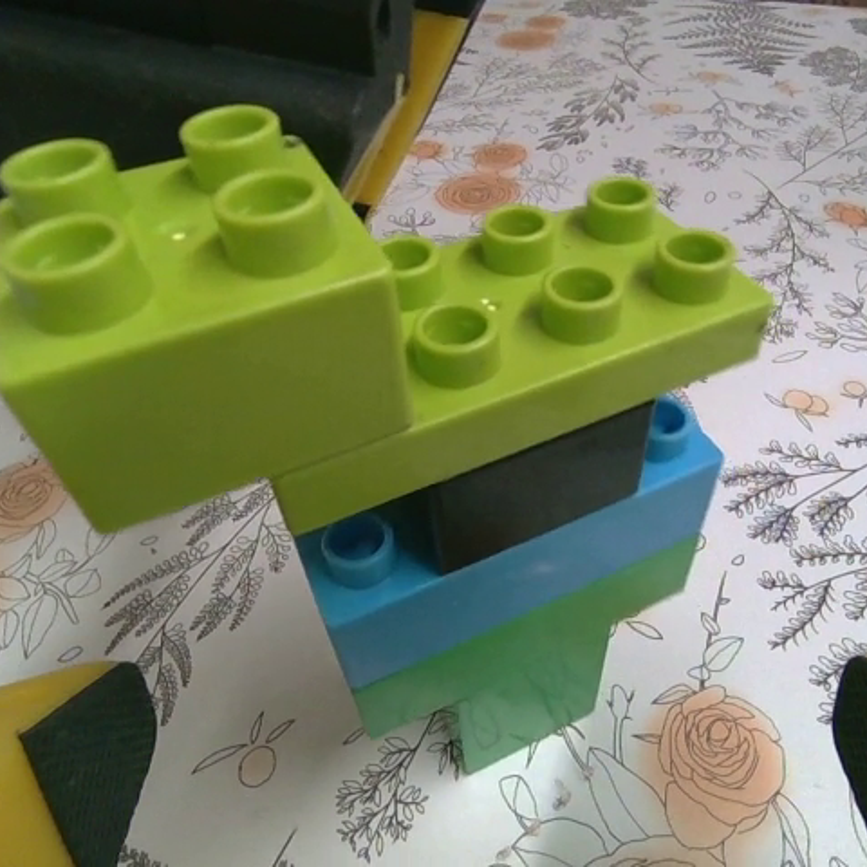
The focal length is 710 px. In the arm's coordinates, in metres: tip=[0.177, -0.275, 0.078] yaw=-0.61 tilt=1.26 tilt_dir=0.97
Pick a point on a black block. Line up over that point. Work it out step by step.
Black block: at (553, 483)
Spot straight below the gripper: (505, 844)
Error right in the image: about 0.009 m
Error up in the image: about 0.015 m
Image right, in the arm's axes = (cos(yaw), sin(yaw)) = (cos(-0.61), sin(-0.61)) = (0.820, -0.573)
Image up, in the arm's axes = (-sin(yaw), cos(yaw)) = (0.573, 0.820)
Move = error right * image right + error up * image up = 0.009 * (0.820, -0.573) + 0.015 * (0.573, 0.820) = (0.016, 0.007) m
New position = tip + move = (0.177, -0.275) + (0.016, 0.007) = (0.193, -0.268) m
Distance to move = sqrt(0.016^2 + 0.007^2) = 0.017 m
Lined up to begin with (within 0.02 m)? 0.017 < 0.02, so yes
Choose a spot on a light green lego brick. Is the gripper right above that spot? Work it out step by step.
Light green lego brick: at (201, 338)
Spot straight below the gripper: (505, 844)
Error right in the image: about -0.019 m
Error up in the image: about -0.001 m
Image right, in the arm's axes = (cos(yaw), sin(yaw)) = (cos(-0.61), sin(-0.61)) = (0.820, -0.573)
Image up, in the arm's axes = (-sin(yaw), cos(yaw)) = (0.573, 0.820)
Move = error right * image right + error up * image up = -0.019 * (0.820, -0.573) + (-0.001) * (0.573, 0.820) = (-0.016, 0.010) m
New position = tip + move = (0.177, -0.275) + (-0.016, 0.010) = (0.161, -0.265) m
Distance to move = sqrt((-0.016)^2 + 0.010^2) = 0.019 m
Lined up (within 0.02 m)? 0.019 < 0.02, so yes
